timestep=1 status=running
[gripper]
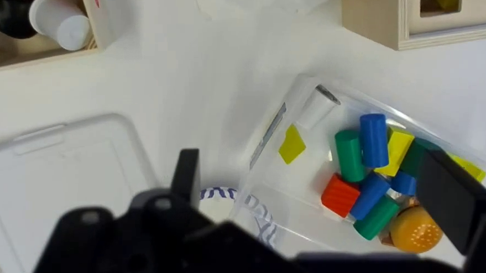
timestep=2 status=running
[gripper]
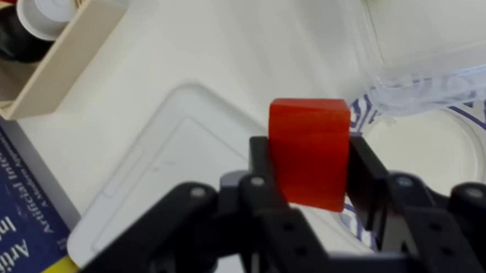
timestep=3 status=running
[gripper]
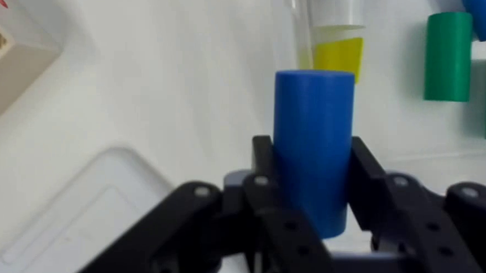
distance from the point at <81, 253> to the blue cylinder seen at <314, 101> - 26.7cm
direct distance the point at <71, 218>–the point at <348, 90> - 27.0cm
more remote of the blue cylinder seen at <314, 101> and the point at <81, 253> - the point at <81, 253>
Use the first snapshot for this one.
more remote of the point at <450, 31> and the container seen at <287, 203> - the container seen at <287, 203>
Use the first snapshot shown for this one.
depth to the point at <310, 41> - 46.8cm
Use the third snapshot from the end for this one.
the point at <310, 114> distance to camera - 46.4cm
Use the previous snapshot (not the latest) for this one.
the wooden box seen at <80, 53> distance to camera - 36.0cm
